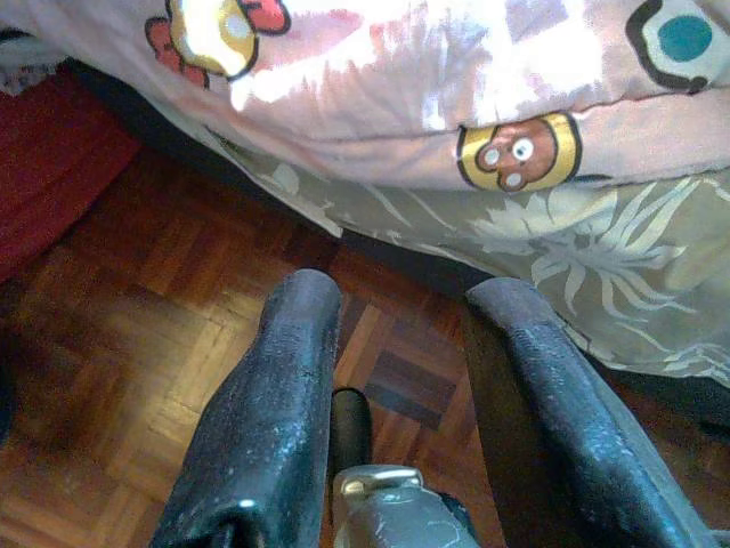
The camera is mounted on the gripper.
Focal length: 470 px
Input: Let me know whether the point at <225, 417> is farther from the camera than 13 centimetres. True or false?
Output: false
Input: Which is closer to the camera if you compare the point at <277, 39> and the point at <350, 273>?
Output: the point at <277, 39>
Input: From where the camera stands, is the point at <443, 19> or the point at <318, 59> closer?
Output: the point at <443, 19>
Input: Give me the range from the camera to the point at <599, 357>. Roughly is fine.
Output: 45 centimetres
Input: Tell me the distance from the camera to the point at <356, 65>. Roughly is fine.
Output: 27 centimetres
